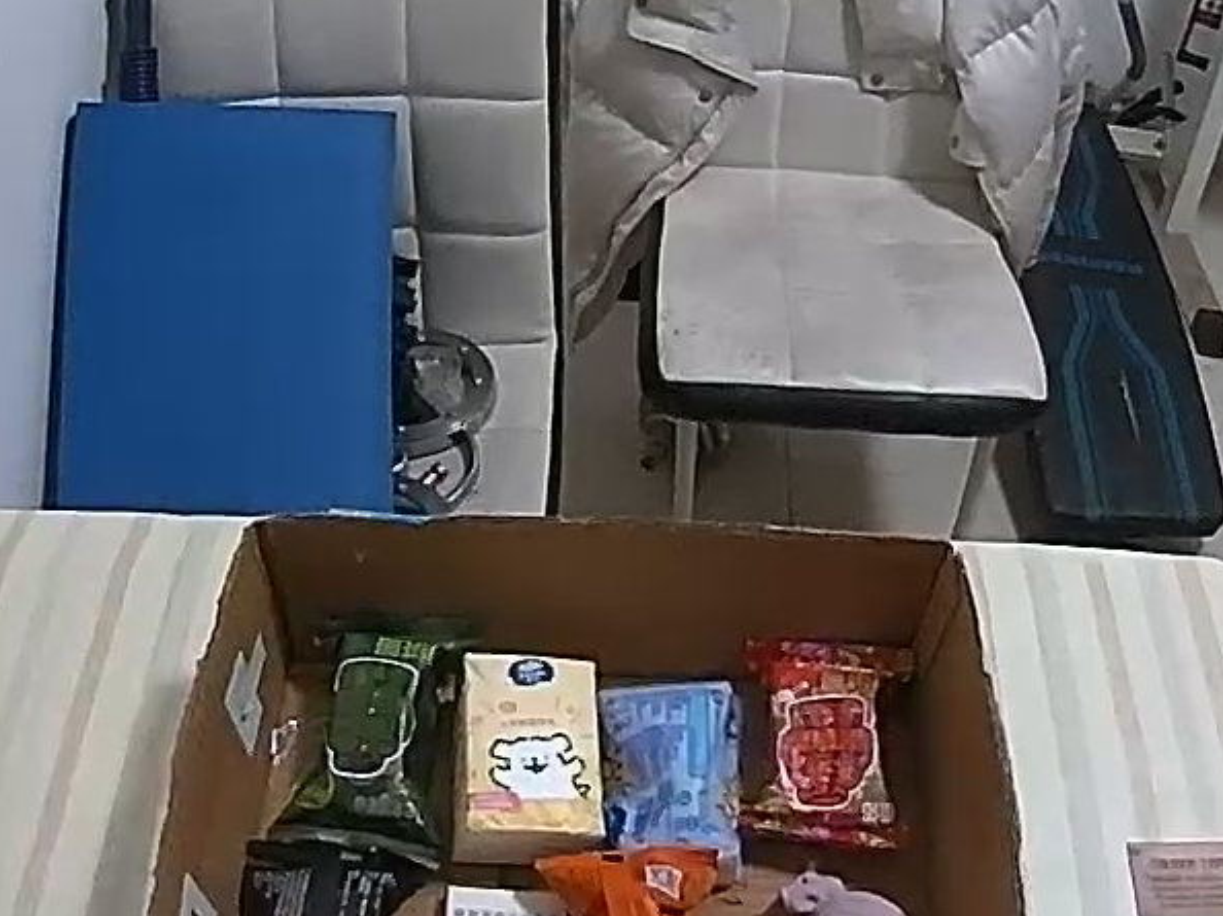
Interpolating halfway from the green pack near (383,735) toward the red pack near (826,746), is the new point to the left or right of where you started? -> right
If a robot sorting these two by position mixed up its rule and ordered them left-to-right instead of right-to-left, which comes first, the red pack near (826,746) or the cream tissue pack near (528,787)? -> the cream tissue pack
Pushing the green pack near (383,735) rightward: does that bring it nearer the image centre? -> yes
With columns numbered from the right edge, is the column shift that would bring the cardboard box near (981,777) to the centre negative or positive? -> positive
